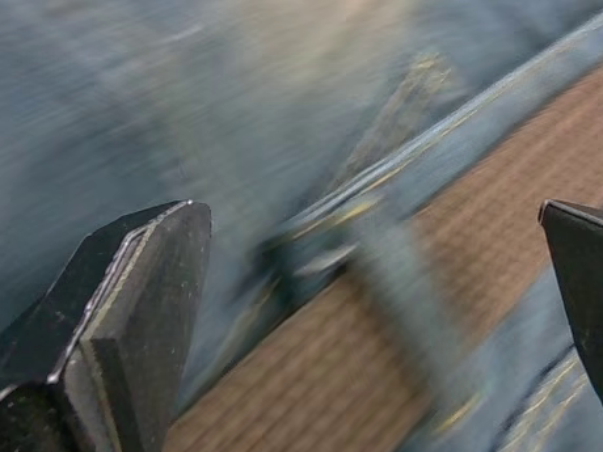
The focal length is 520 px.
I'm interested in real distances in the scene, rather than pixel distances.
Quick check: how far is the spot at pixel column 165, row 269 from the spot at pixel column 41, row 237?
roughly 3.0 cm
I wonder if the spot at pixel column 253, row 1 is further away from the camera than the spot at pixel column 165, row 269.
yes
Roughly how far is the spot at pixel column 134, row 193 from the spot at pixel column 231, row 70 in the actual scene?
roughly 3.5 cm
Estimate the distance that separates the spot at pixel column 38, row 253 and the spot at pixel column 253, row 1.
roughly 7.1 cm
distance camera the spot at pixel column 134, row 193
roughly 10.1 cm
